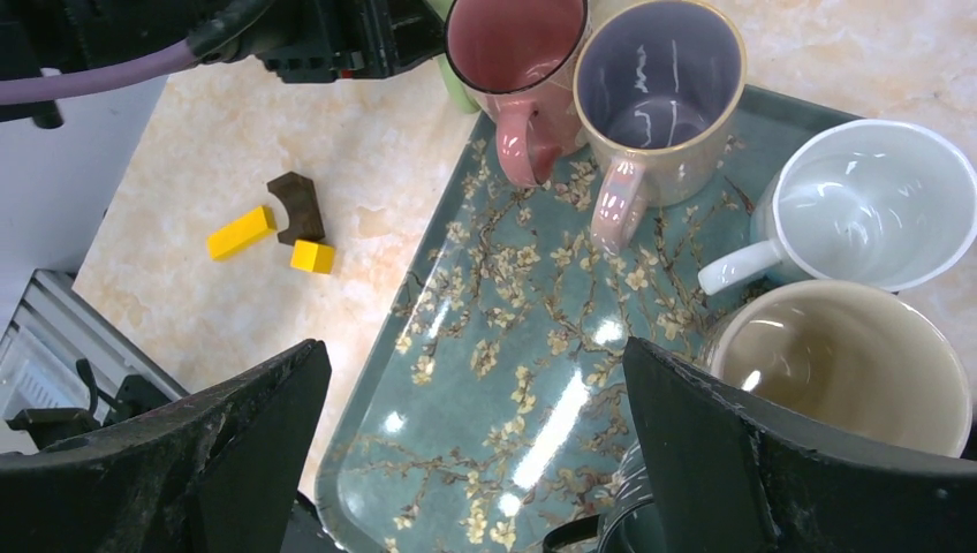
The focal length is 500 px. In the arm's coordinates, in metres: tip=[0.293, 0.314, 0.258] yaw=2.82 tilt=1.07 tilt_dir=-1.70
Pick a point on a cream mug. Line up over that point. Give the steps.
Cream mug: at (841, 369)
Spot straight below the gripper: (583, 357)
Gap right in the image ≈ 0.151 m
Gap up in the image ≈ -0.009 m
Image right, in the arm's axes = (cos(yaw), sin(yaw)) = (cos(2.82), sin(2.82)) = (-0.949, 0.316)
Image up, in the arm's axes = (-sin(yaw), cos(yaw)) = (-0.316, -0.949)
Move = gap right * image right + gap up * image up = 0.151 * (-0.949, 0.316) + (-0.009) * (-0.316, -0.949) = (-0.140, 0.056) m
Goal = tip + move = (0.293, 0.314) + (-0.140, 0.056) = (0.153, 0.370) m
Length of the move = sqrt((-0.140)^2 + 0.056^2) = 0.151 m
Lined up already (within 0.02 m)? 0.151 >= 0.02, so no
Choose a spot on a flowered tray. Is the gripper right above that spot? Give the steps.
Flowered tray: at (507, 380)
Spot straight below the gripper: (583, 357)
Gap right in the image ≈ -0.059 m
Gap up in the image ≈ -0.018 m
Image right, in the arm's axes = (cos(yaw), sin(yaw)) = (cos(2.82), sin(2.82)) = (-0.949, 0.316)
Image up, in the arm's axes = (-sin(yaw), cos(yaw)) = (-0.316, -0.949)
Move = gap right * image right + gap up * image up = -0.059 * (-0.949, 0.316) + (-0.018) * (-0.316, -0.949) = (0.062, -0.002) m
Goal = tip + move = (0.293, 0.314) + (0.062, -0.002) = (0.355, 0.312) m
Length of the move = sqrt(0.062^2 + (-0.002)^2) = 0.062 m
Lined up (within 0.02 m)? 0.062 >= 0.02, so no
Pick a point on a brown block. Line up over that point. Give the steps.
Brown block: at (297, 204)
Spot straight below the gripper: (583, 357)
Gap right in the image ≈ -0.256 m
Gap up in the image ≈ 0.140 m
Image right, in the arm's axes = (cos(yaw), sin(yaw)) = (cos(2.82), sin(2.82)) = (-0.949, 0.316)
Image up, in the arm's axes = (-sin(yaw), cos(yaw)) = (-0.316, -0.949)
Move = gap right * image right + gap up * image up = -0.256 * (-0.949, 0.316) + 0.140 * (-0.316, -0.949) = (0.199, -0.214) m
Goal = tip + move = (0.293, 0.314) + (0.199, -0.214) = (0.492, 0.100) m
Length of the move = sqrt(0.199^2 + (-0.214)^2) = 0.292 m
Lined up already (within 0.02 m)? 0.292 >= 0.02, so no
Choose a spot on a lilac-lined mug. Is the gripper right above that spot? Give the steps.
Lilac-lined mug: at (657, 81)
Spot straight below the gripper: (583, 357)
Gap right in the image ≈ 0.062 m
Gap up in the image ≈ 0.181 m
Image right, in the arm's axes = (cos(yaw), sin(yaw)) = (cos(2.82), sin(2.82)) = (-0.949, 0.316)
Image up, in the arm's axes = (-sin(yaw), cos(yaw)) = (-0.316, -0.949)
Move = gap right * image right + gap up * image up = 0.062 * (-0.949, 0.316) + 0.181 * (-0.316, -0.949) = (-0.116, -0.152) m
Goal = tip + move = (0.293, 0.314) + (-0.116, -0.152) = (0.177, 0.162) m
Length of the move = sqrt((-0.116)^2 + (-0.152)^2) = 0.191 m
Lined up (within 0.02 m)? 0.191 >= 0.02, so no
